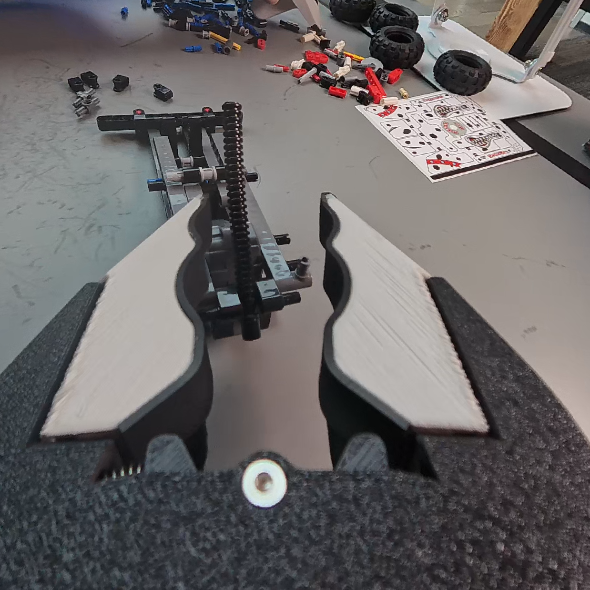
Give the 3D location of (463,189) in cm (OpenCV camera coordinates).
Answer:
(12.9, -8.5, 29.9)

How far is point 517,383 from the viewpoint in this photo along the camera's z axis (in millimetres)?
76

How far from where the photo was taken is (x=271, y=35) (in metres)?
0.375

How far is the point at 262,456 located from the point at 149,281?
0.106m

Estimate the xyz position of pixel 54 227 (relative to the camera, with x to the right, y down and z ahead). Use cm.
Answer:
(-13.4, -3.9, 20.0)

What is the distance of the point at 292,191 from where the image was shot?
25.6cm

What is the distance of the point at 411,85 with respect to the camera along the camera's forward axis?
1.238 ft

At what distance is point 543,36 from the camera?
2550mm

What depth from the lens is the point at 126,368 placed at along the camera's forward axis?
72 mm

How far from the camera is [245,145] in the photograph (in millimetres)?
272

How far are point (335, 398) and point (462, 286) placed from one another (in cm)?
19.2

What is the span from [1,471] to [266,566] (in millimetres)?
41

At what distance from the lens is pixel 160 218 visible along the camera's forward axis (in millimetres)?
220

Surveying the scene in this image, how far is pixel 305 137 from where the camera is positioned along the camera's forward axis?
0.959 ft

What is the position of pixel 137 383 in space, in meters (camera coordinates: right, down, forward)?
(-0.029, 0.015, 0.070)
